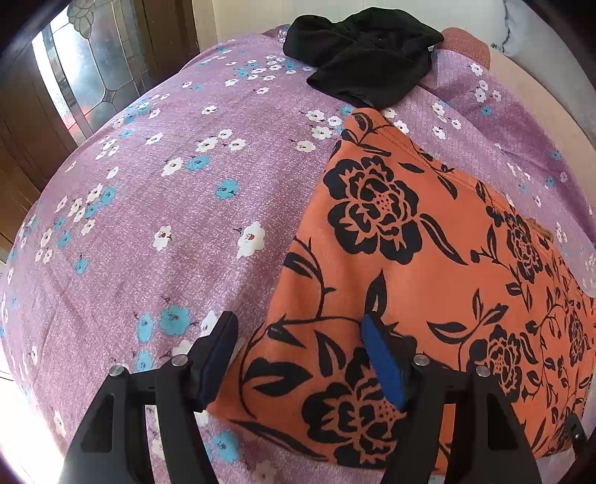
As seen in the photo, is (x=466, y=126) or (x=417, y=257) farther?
(x=466, y=126)

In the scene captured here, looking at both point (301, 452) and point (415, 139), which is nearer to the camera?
point (301, 452)

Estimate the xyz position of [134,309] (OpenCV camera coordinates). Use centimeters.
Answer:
(-11.6, 3.8, 13.0)

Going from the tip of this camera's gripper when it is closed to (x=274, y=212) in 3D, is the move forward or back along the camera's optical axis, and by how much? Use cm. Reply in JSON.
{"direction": "forward", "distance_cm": 3.2}

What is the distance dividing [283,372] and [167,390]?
0.181 feet

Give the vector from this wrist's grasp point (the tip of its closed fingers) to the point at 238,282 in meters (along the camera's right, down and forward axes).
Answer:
(-0.035, -0.019, 0.005)

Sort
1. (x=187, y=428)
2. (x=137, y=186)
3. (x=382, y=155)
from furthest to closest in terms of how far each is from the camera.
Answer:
(x=137, y=186) > (x=382, y=155) > (x=187, y=428)

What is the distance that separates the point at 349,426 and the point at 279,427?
3.4 cm

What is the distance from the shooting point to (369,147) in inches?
6.03

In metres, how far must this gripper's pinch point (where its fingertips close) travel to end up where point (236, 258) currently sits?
0.05

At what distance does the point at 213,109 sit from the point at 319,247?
25.6 cm

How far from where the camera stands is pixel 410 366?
7.1cm

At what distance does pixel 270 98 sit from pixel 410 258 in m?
0.27

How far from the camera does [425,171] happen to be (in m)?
0.16

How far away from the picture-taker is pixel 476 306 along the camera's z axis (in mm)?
119

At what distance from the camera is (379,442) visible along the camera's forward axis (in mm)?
84

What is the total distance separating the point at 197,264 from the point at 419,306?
14.7 cm

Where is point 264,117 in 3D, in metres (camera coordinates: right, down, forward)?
(-0.038, -0.163, 0.230)

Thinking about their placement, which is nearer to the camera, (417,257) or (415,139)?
(417,257)

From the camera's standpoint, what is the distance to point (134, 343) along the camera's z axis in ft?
0.39

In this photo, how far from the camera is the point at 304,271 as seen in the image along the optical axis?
12.3 cm

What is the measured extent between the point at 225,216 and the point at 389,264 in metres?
0.12

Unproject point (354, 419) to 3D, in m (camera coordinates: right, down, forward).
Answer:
(0.029, 0.080, 0.090)

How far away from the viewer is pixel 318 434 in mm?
85

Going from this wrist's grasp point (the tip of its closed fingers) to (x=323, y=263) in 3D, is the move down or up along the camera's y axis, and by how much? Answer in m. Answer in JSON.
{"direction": "up", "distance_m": 0.031}

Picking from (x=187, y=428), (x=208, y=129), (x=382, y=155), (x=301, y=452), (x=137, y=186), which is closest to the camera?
(x=187, y=428)

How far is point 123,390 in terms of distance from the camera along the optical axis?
5.3 centimetres
